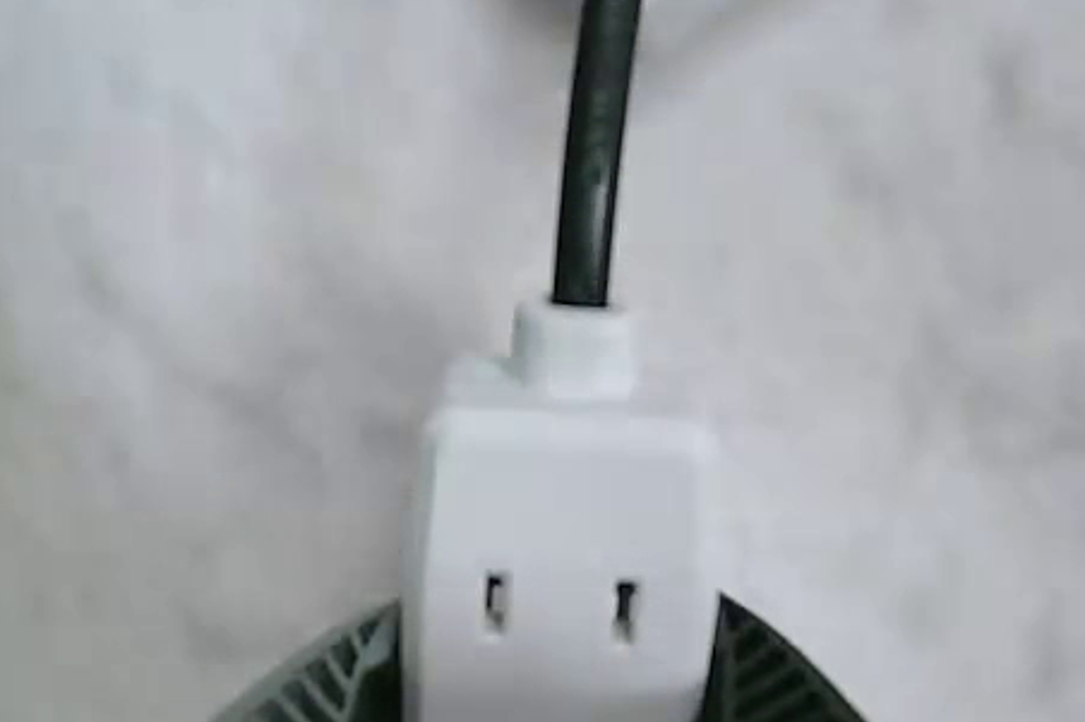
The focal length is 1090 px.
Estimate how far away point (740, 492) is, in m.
0.142
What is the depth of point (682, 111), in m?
0.134
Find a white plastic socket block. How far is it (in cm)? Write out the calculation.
Location: (558, 603)
Opposite edges: (408, 567), (712, 586)
Apparent size = sqrt((712 - 408)^2 + (586 - 567)^2) = 305 px
Real size: about 2.8 cm
Depth = focal length * real size / apparent size = 1090 * 2.8 / 305 = 10.0 cm
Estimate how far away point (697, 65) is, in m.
0.132
